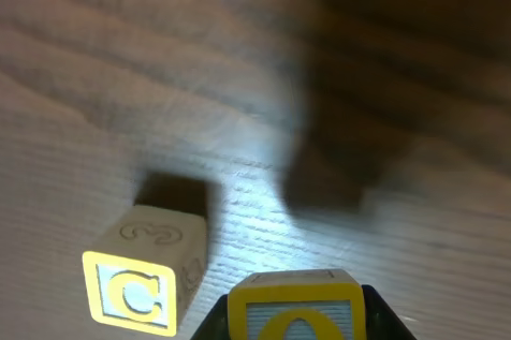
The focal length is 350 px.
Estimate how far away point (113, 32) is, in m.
0.105
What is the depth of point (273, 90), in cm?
10.7
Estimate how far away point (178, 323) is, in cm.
11.6
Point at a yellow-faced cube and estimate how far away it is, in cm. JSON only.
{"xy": [145, 261], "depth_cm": 10.3}
